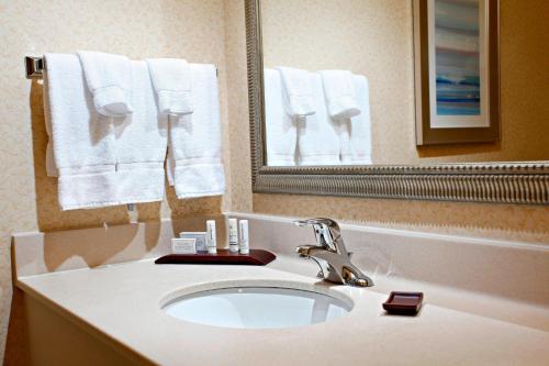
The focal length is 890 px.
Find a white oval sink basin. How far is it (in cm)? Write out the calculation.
Location: (257, 308)
Edges: (163, 308), (351, 308)
Apparent size = 351 - 163 = 188 px
Physical size ≈ 39.2 cm
Depth = focal length · physical size / apparent size = 890 · 39.2 / 188 = 185.6 cm
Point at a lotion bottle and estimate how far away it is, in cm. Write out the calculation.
Location: (211, 237)
Edges: (210, 220), (212, 253)
Apparent size = √((212 - 210)² + (253 - 220)²) = 33 px
Physical size ≈ 7.9 cm
Depth = focal length · physical size / apparent size = 890 · 7.9 / 33 = 213.1 cm
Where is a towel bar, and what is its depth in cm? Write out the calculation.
Location: (38, 67)
Edges: (25, 67), (216, 71)
Apparent size = √((216 - 25)² + (71 - 67)²) = 191 px
Physical size ≈ 42.2 cm
Depth = focal length · physical size / apparent size = 890 · 42.2 / 191 = 196.6 cm
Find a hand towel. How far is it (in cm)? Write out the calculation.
Location: (78, 137)
Edges: (59, 54), (94, 206)
Apparent size = √((94 - 59)² + (206 - 54)²) = 156 px
Physical size ≈ 34.6 cm
Depth = focal length · physical size / apparent size = 890 · 34.6 / 156 = 197.4 cm
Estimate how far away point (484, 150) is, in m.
1.67
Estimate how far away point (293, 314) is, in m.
1.81
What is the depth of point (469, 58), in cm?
169.0
